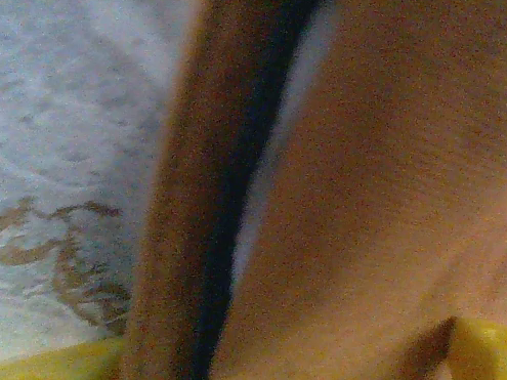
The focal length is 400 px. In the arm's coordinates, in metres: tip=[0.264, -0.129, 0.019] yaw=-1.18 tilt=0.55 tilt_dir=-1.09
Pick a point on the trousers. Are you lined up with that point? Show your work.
Trousers: at (389, 203)
Where the gripper would land: (297, 343)
Error right in the picture ≈ 0.017 m
Error up in the picture ≈ 0.035 m
Picture right, in the arm's axes = (cos(yaw), sin(yaw)) = (cos(-1.18), sin(-1.18)) = (0.381, -0.925)
Picture up, in the arm's axes = (-sin(yaw), cos(yaw)) = (0.925, 0.381)
Move = error right × picture right + error up × picture up = 0.017 × (0.381, -0.925) + 0.035 × (0.925, 0.381) = (0.039, -0.002) m
New position = tip + move = (0.264, -0.129) + (0.039, -0.002) = (0.303, -0.131) m
Length of the move = √(0.039² + (-0.002)²) = 0.039 m
Lined up (within 0.02 m)? 0.039 ≥ 0.02, so no
